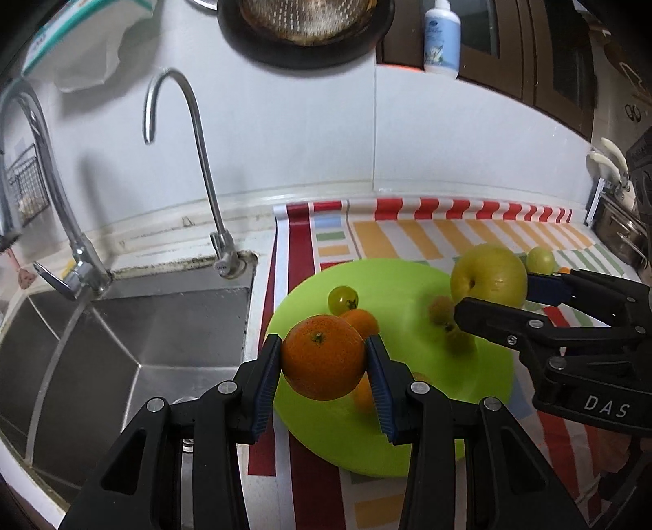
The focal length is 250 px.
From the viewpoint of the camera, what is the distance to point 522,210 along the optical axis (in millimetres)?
382

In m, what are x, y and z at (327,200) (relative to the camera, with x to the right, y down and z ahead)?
(0.007, -0.115, 0.363)

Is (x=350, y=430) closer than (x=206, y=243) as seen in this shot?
Yes

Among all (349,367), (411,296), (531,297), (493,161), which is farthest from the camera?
(493,161)

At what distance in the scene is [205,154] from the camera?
0.229m

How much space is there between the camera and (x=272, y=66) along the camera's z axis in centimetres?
23.8

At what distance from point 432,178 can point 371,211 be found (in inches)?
4.94

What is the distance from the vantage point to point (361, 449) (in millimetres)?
134

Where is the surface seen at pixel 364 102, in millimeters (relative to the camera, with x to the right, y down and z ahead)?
(58, -244, 286)

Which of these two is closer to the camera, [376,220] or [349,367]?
[349,367]

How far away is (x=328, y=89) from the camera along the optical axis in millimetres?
270

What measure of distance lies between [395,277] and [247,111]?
291mm

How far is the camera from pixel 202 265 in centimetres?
34.3

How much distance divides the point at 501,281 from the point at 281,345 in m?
0.112

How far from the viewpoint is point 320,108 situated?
0.288 m

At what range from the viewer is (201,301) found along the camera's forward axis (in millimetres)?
296

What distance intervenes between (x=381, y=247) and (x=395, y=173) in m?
0.132

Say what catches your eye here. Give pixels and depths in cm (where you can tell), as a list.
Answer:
- soap bottle [441,36]
- steel sink [122,326]: 26.3 cm
- lime-green plate [407,448]
